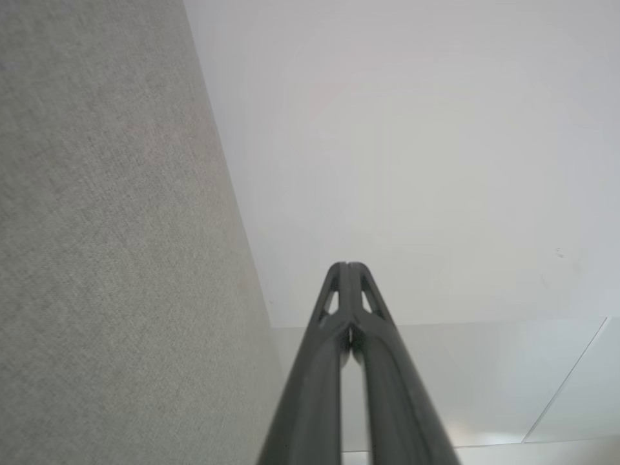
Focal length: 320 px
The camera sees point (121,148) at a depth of 20.1 centimeters.
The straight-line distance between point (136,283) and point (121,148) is 8.3 centimeters.
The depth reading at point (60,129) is 16.4 centimeters.
